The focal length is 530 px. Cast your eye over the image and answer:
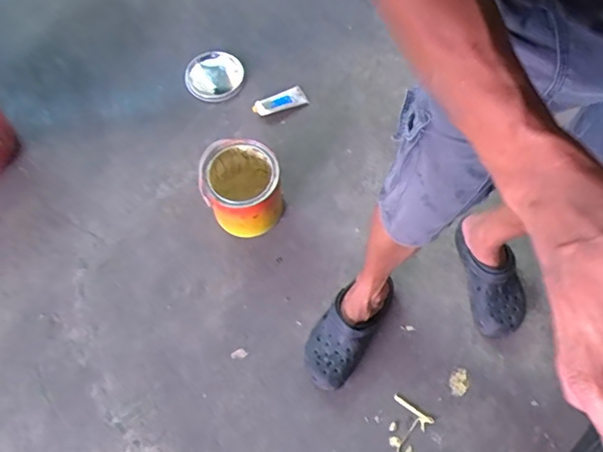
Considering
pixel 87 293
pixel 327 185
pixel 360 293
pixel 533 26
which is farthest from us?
pixel 327 185

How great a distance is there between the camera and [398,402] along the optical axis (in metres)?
1.05

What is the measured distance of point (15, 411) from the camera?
1045 mm

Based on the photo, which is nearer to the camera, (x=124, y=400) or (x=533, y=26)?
(x=533, y=26)

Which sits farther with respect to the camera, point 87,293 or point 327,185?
point 327,185

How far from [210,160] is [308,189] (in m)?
0.26

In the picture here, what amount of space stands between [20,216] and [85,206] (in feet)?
0.57

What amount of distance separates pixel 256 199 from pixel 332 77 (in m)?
0.52

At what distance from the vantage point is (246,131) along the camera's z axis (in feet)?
4.22

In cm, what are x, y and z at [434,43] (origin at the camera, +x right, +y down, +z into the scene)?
(9.4, -12.9, 37.4)

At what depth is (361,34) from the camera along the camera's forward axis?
4.878 feet

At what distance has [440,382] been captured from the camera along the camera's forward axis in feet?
3.49

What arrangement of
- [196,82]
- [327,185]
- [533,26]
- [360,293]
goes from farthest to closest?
1. [196,82]
2. [327,185]
3. [360,293]
4. [533,26]

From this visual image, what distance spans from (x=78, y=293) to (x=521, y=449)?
0.94m

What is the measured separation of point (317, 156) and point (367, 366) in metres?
0.51

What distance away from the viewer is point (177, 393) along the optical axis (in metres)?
1.06

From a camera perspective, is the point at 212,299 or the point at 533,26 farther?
the point at 212,299

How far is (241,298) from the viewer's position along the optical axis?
1.14 m

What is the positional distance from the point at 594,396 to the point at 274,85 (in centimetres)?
118.5

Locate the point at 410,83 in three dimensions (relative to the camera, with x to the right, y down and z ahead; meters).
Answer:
(0.273, -0.358, 1.336)

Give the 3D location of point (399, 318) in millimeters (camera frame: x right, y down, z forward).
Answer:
(204, 194, 1110)

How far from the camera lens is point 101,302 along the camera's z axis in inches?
43.97

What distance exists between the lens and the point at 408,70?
1.34 metres
